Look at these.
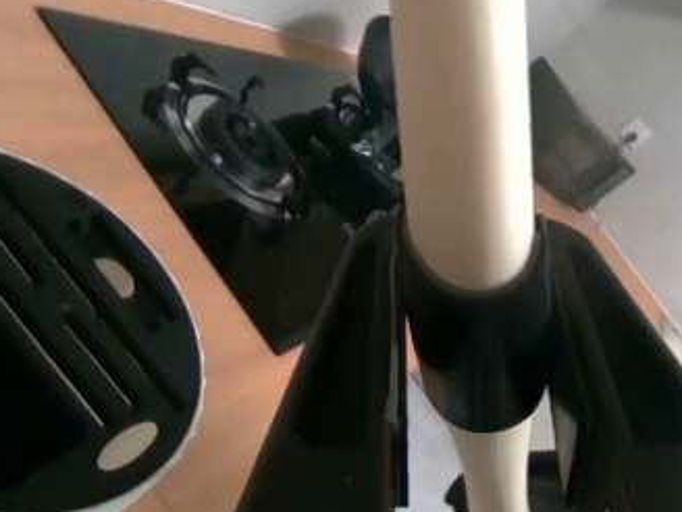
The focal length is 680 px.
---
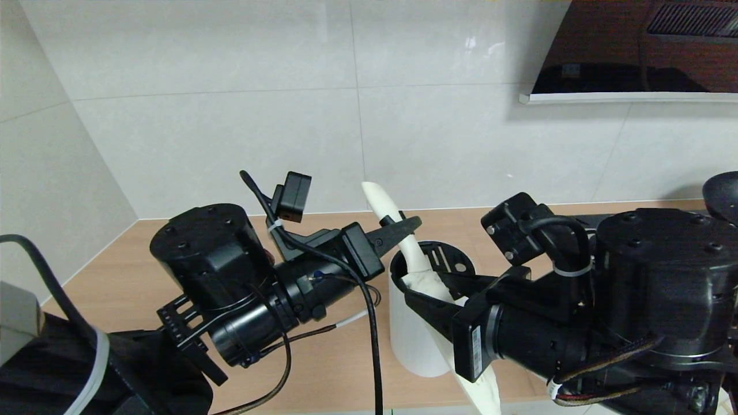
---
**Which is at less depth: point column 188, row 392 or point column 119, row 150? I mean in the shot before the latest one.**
Point column 188, row 392, it seems.

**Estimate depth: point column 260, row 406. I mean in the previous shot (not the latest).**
23.5 inches.

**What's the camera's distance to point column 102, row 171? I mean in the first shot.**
Point column 102, row 171 sits about 25.2 inches away.

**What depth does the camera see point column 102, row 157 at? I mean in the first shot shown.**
It's roughly 25.7 inches from the lens.

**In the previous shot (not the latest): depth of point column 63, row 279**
Close to 9.8 inches.

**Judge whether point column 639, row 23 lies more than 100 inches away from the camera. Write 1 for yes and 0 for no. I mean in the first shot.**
0

